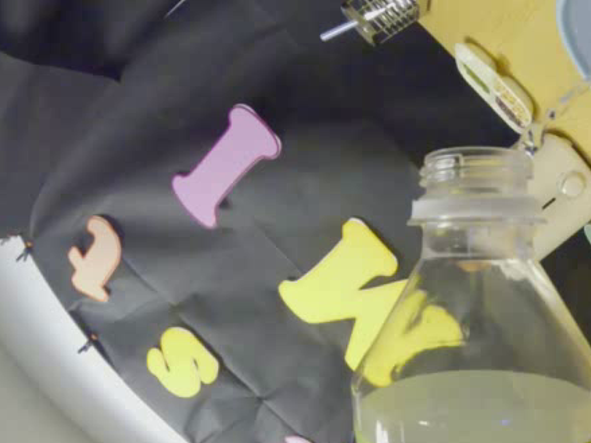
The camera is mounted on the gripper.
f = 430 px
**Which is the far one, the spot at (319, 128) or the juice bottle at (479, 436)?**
the spot at (319, 128)

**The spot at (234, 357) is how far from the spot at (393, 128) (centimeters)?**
approximately 78.1 centimeters

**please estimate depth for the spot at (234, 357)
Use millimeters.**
approximately 1132 millimeters

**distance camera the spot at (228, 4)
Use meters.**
approximately 0.885 meters

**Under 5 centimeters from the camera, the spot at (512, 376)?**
nope

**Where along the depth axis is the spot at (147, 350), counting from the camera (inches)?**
approximately 49.0 inches

